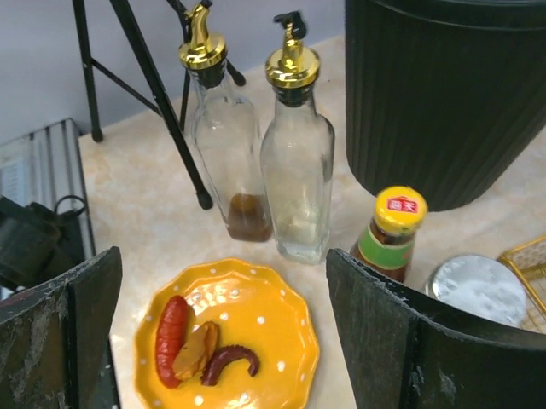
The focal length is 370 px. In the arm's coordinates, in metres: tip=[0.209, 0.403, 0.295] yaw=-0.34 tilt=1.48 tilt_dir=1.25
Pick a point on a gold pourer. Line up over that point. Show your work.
Gold pourer: pixel (294, 61)
Where the gripper would land: (270, 380)
Offset right in the image ~ 0.041 m
Offset up in the image ~ 0.135 m
Image right, in the arm's axes = (cos(yaw), sin(yaw)) = (cos(-0.34), sin(-0.34)) = (0.943, -0.333)
Image up, in the arm's axes = (-sin(yaw), cos(yaw)) = (0.333, 0.943)
Move = offset right * image right + offset up * image up = 0.041 * (0.943, -0.333) + 0.135 * (0.333, 0.943) = (0.084, 0.114) m
Goal = tip + move = (0.209, 0.403) + (0.084, 0.114) = (0.293, 0.517) m
Length of the move = sqrt(0.084**2 + 0.114**2) = 0.142 m
Already lined up (within 0.02 m)? 0.142 >= 0.02, so no
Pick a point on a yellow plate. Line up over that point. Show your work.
Yellow plate: pixel (239, 296)
Where the gripper would land: (270, 380)
Offset right in the image ~ -0.030 m
Offset up in the image ~ 0.089 m
Image right, in the arm's axes = (cos(yaw), sin(yaw)) = (cos(-0.34), sin(-0.34)) = (0.943, -0.333)
Image up, in the arm's axes = (-sin(yaw), cos(yaw)) = (0.333, 0.943)
Move = offset right * image right + offset up * image up = -0.030 * (0.943, -0.333) + 0.089 * (0.333, 0.943) = (0.001, 0.094) m
Goal = tip + move = (0.209, 0.403) + (0.001, 0.094) = (0.210, 0.497) m
Length of the move = sqrt(0.001**2 + 0.094**2) = 0.094 m
Already lined up (within 0.02 m)? 0.094 >= 0.02, so no
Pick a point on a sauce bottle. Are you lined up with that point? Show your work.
Sauce bottle: pixel (382, 249)
Where the gripper would land: (270, 380)
Offset right in the image ~ 0.097 m
Offset up in the image ~ 0.062 m
Image right, in the arm's axes = (cos(yaw), sin(yaw)) = (cos(-0.34), sin(-0.34)) = (0.943, -0.333)
Image up, in the arm's axes = (-sin(yaw), cos(yaw)) = (0.333, 0.943)
Move = offset right * image right + offset up * image up = 0.097 * (0.943, -0.333) + 0.062 * (0.333, 0.943) = (0.112, 0.026) m
Goal = tip + move = (0.209, 0.403) + (0.112, 0.026) = (0.321, 0.429) m
Length of the move = sqrt(0.112**2 + 0.026**2) = 0.115 m
Lined up (within 0.02 m)? 0.115 >= 0.02, so no
